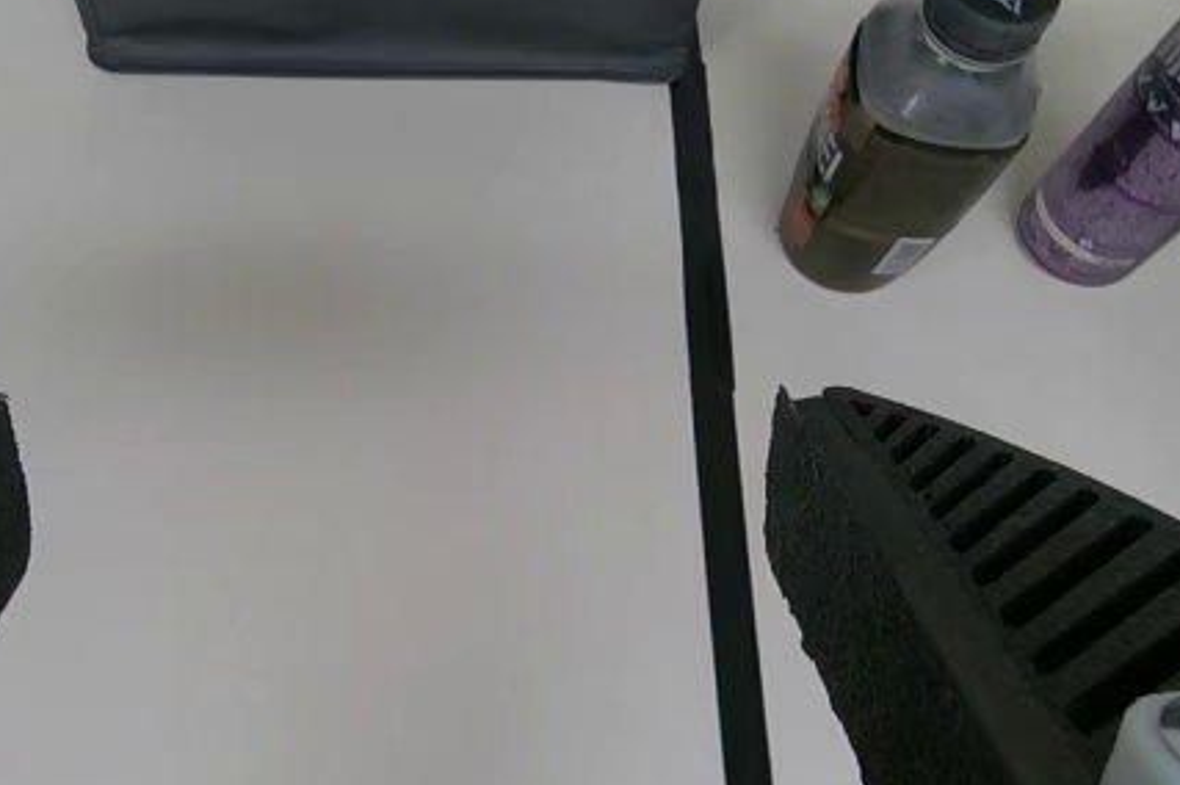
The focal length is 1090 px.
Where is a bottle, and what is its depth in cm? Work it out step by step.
Position in the image: (929, 106)
Endpoints: (838, 73), (1009, 158)
Apparent span = √((1009 − 838)² + (158 − 73)²) = 191 px
Real span ≈ 6.8 cm
Distance from the camera = focal length × real span / apparent span = 1090 × 6.8 / 191 = 38.8 cm
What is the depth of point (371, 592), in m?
0.43
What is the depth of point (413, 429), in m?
0.46
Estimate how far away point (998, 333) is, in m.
0.49
